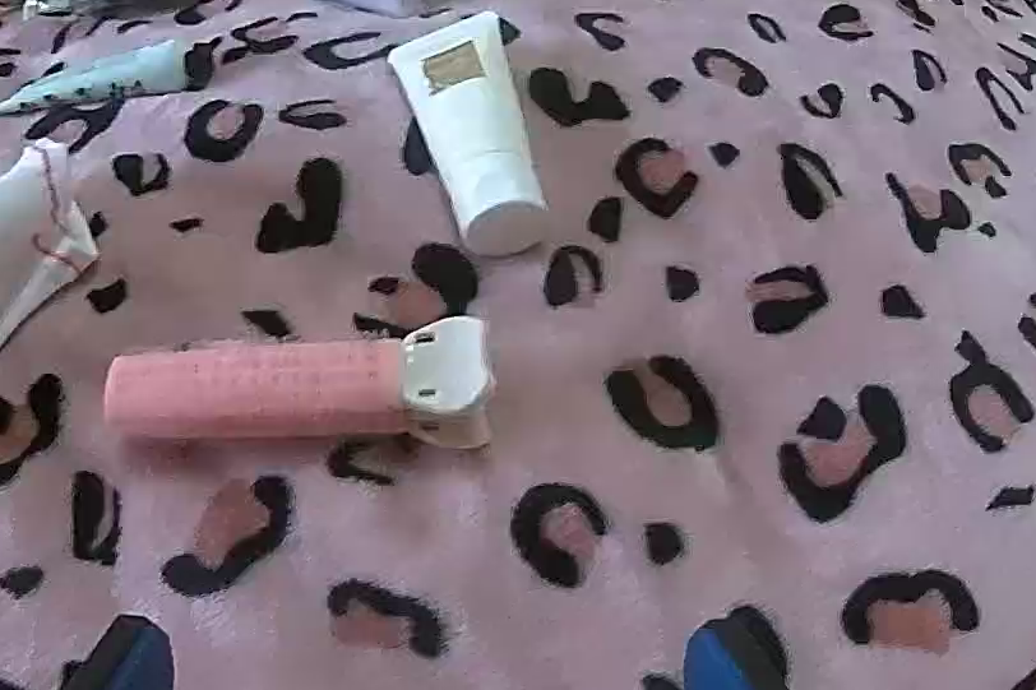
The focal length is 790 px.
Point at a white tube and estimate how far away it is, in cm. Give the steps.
Pixel: (456, 70)
Edge pixels: (433, 159), (524, 122)
Size in pixels = √((524 − 433)² + (159 − 122)²) = 98 px
True size ≈ 3.3 cm
Depth = focal length × true size / size in pixels = 790 × 3.3 / 98 = 26.6 cm
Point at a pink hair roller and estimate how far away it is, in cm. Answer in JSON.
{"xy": [428, 381], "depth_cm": 20.3}
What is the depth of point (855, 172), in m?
0.259
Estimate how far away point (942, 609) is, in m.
0.178
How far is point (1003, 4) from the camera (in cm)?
34.4
